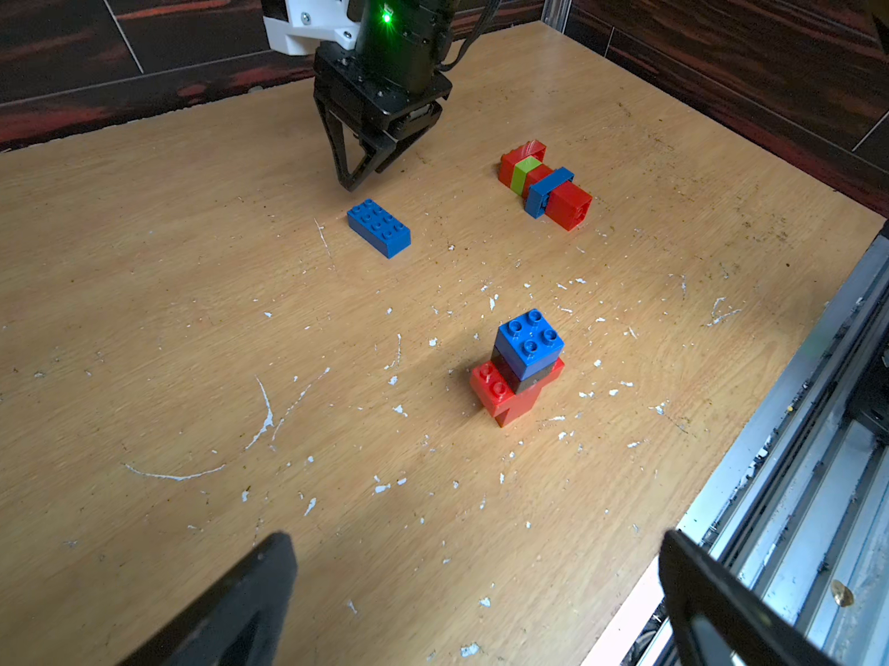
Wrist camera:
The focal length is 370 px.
How far is the blue square brick @ (x=542, y=190) from the end of the gripper fingers? Tell me briefly.
40.1 cm.
